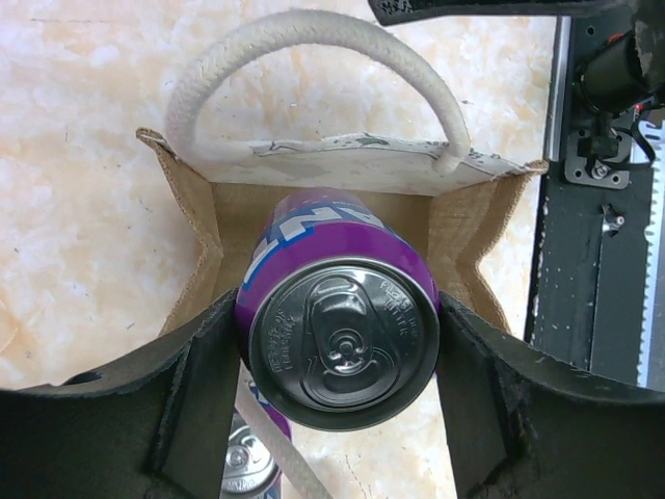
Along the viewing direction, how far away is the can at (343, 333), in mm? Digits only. 110
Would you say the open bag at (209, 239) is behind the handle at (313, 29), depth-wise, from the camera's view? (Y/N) Y
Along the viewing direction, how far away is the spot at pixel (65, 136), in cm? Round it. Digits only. 34
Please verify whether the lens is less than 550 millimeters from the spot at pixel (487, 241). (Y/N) Y
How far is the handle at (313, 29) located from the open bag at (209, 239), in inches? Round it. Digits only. 5
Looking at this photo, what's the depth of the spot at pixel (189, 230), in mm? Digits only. 351
